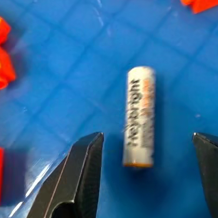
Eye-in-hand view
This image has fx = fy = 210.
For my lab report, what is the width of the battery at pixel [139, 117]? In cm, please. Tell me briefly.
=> To grasp the battery at pixel [139, 117], the gripper must open about 1.5 centimetres.
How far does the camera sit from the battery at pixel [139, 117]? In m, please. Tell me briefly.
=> The battery at pixel [139, 117] lies at roughly 0.107 metres from the camera.
